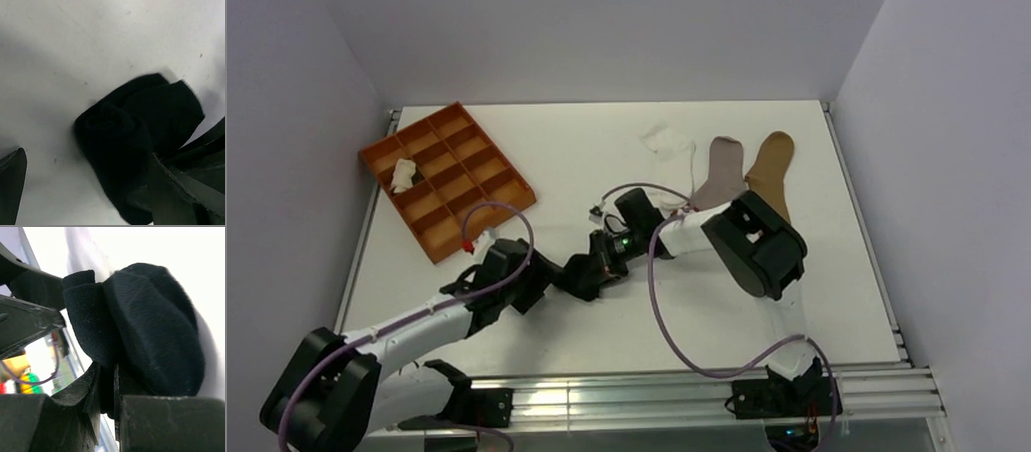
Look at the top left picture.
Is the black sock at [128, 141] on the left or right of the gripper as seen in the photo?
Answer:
right
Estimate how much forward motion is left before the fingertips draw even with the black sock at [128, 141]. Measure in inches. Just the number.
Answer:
0.7
